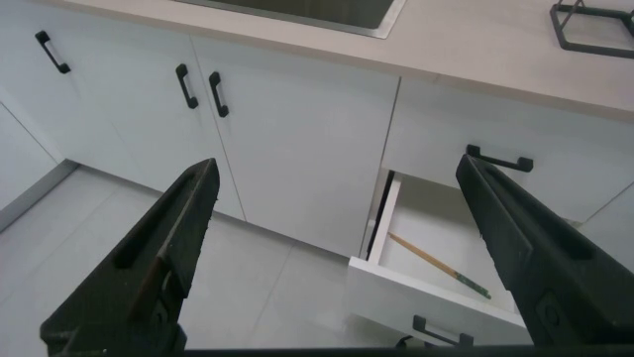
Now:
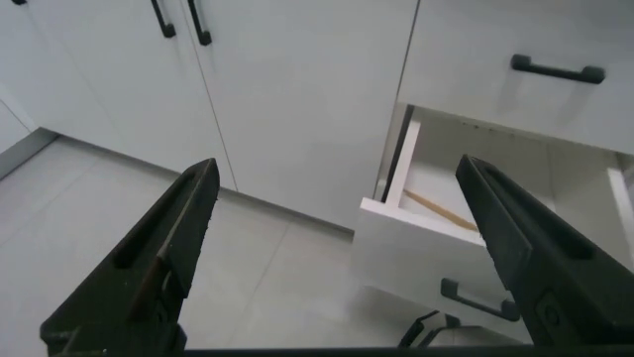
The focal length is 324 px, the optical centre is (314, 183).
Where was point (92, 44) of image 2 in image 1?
[123, 103]
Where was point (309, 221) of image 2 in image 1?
[309, 246]
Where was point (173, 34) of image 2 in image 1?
[196, 105]
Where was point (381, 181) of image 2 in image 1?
[371, 222]
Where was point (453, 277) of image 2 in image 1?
[422, 315]
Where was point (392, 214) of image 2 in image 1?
[374, 271]
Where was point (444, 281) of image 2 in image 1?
[415, 317]
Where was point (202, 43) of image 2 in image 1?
[221, 115]
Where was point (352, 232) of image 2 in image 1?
[346, 259]
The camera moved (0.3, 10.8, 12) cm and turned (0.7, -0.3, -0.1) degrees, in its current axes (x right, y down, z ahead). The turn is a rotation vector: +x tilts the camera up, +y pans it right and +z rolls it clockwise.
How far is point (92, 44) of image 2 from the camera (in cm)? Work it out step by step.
Same point in image 1: (123, 103)
Lens distortion: small
Corrected for the turn = (123, 103) rotated by (-0.7, 0.3, 0.1) degrees = (126, 107)
Shift in y = 107 - 44 = 63 px
Pixels from centre = 107 - 183 = -76 px
Depth = (focal length * move down - pixels from centre * move ahead) / shift = (324 * 10.8 - (-76) * 12) / 63 = (3499.2 - (-912)) / 63 = 4411.2 / 63 = 70.0 cm
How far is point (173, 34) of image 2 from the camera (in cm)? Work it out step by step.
Same point in image 1: (196, 105)
Lens distortion: small
Corrected for the turn = (196, 105) rotated by (-0.7, 0.3, 0.1) degrees = (198, 109)
Shift in y = 109 - 34 = 75 px
Pixels from centre = 109 - 183 = -74 px
Depth = (focal length * move down - pixels from centre * move ahead) / shift = (324 * 10.8 - (-74) * 12) / 75 = (3499.2 - (-888)) / 75 = 4387.2 / 75 = 58.5 cm
